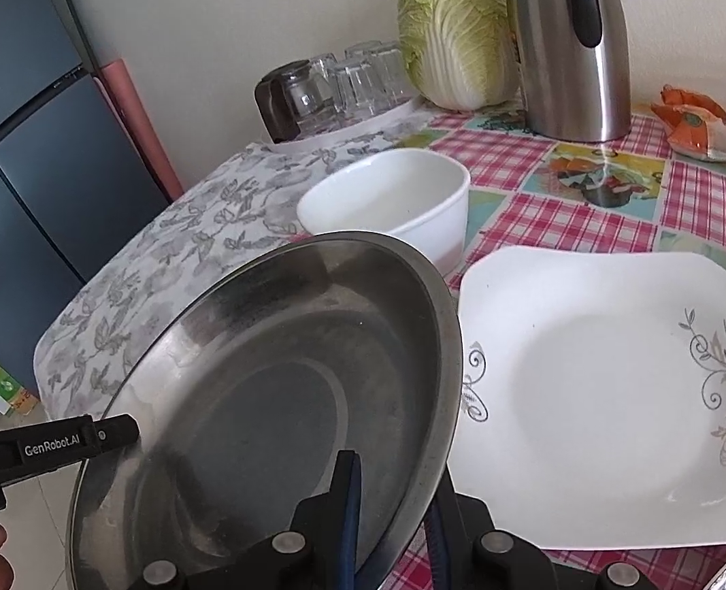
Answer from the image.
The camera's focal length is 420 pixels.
Let me know the depth of the tray at pixel (350, 130). Roughly is fine.
Answer:
approximately 532 mm
From where this photo was taken, how far away is the point at (626, 571)? Roughly is fine.
Answer:
approximately 54 mm
Which is the far one, the point at (128, 475) or the point at (457, 56)?
Answer:
the point at (457, 56)
Could you figure out which of the point at (245, 38) and the point at (147, 102) is farther away?
Answer:
the point at (147, 102)
What's the depth to the point at (563, 118)? Roughly is fine.
Answer:
approximately 375 mm
